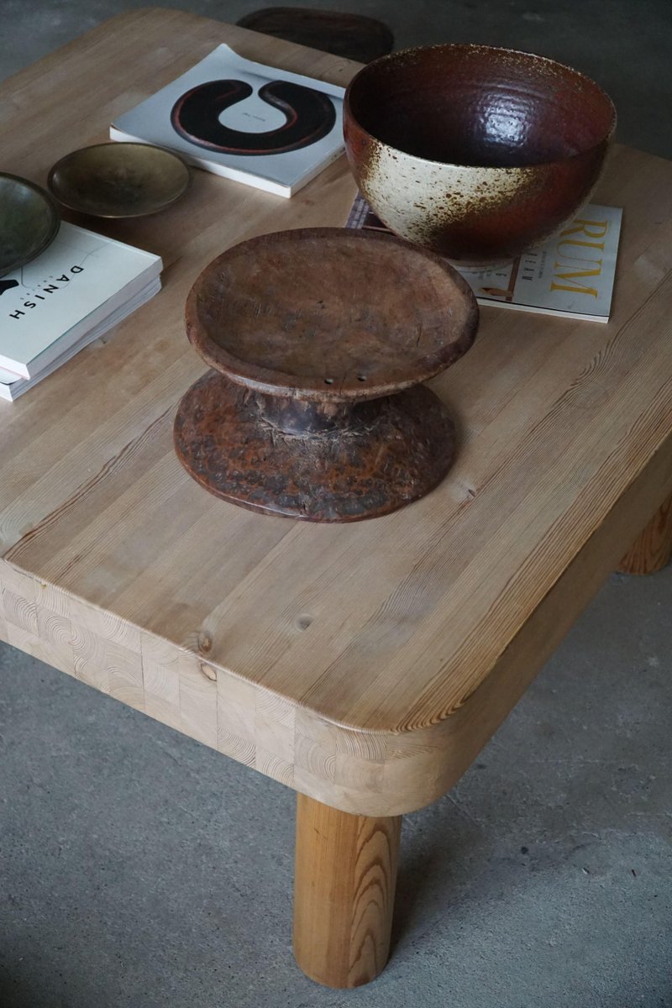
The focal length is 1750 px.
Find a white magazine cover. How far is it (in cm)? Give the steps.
Position in the image: (243, 121)
Opposite edges: (120, 115), (342, 133)
Apparent span = √((342 − 120)² + (133 − 115)²) = 223 px
Real span ≈ 29.8 cm
Depth = focal length × real span / apparent span = 1750 × 29.8 / 223 = 233.9 cm
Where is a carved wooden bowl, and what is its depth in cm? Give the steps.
Position in the image: (322, 373)
Opposite edges: (244, 506), (398, 240)
Apparent span = √((398 − 244)² + (506 − 240)²) = 307 px
Real span ≈ 31.9 cm
Depth = focal length × real span / apparent span = 1750 × 31.9 / 307 = 181.8 cm
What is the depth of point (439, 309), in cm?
179.8
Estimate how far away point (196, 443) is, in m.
1.846
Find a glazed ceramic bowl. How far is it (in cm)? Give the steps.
Position in the image: (475, 146)
Opposite edges: (345, 138), (604, 156)
Apparent span = √((604 − 345)² + (156 − 138)²) = 260 px
Real span ≈ 31.4 cm
Depth = focal length × real span / apparent span = 1750 × 31.4 / 260 = 211.3 cm
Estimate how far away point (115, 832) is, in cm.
220.4
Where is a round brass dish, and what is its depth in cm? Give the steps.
Position in the image: (119, 180)
Opposite edges: (49, 181), (191, 177)
Apparent span = √((191 − 49)² + (181 − 177)²) = 142 px
Real span ≈ 18.0 cm
Depth = focal length × real span / apparent span = 1750 × 18.0 / 142 = 221.8 cm
